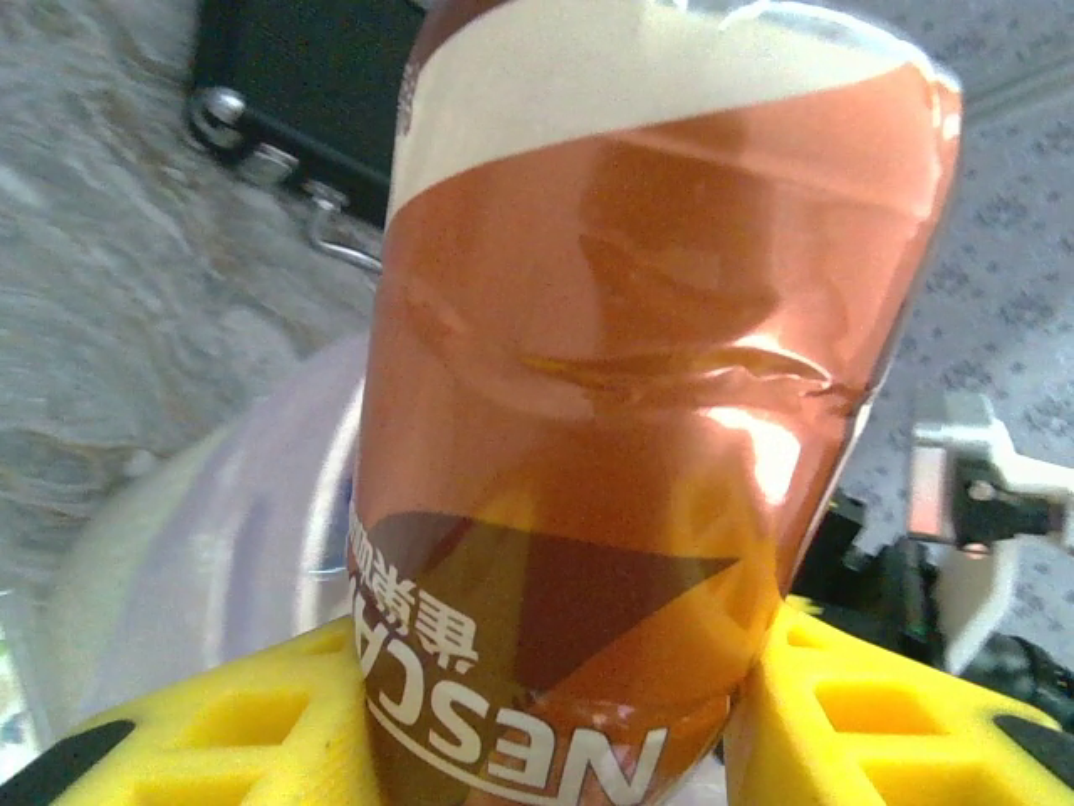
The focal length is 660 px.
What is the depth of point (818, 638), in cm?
7.9
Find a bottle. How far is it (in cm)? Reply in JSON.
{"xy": [665, 210], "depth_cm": 5.5}
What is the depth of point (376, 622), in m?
0.069
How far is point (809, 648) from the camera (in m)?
0.077
